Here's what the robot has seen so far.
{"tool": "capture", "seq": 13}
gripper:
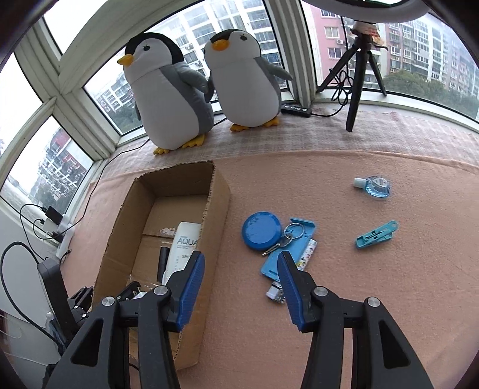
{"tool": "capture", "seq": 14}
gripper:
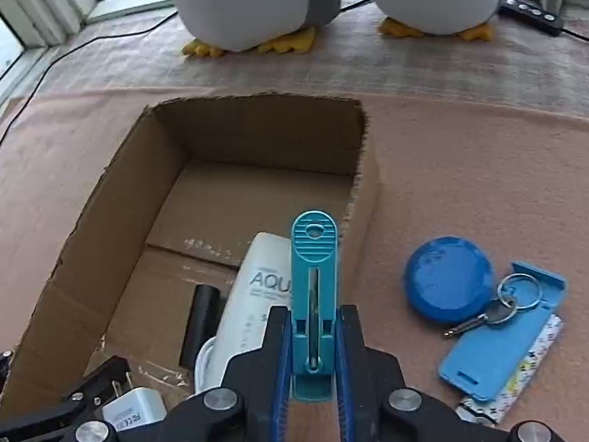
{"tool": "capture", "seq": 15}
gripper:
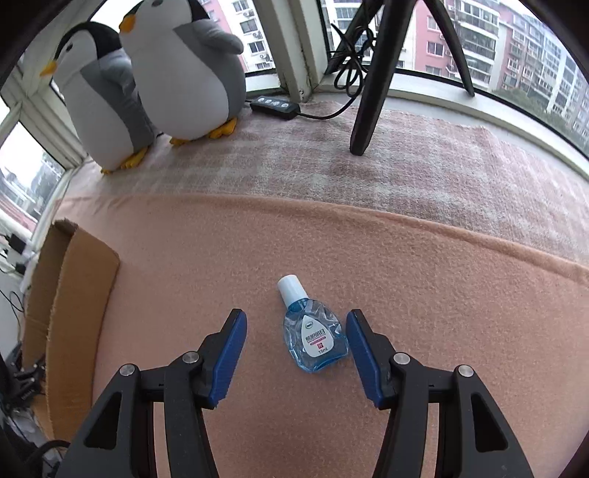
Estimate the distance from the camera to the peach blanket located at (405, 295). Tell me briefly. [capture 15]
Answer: 124 mm.
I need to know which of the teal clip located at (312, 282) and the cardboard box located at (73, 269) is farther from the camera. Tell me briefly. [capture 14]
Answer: That's the cardboard box.
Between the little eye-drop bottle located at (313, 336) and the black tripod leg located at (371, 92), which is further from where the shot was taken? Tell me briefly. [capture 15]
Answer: That would be the black tripod leg.
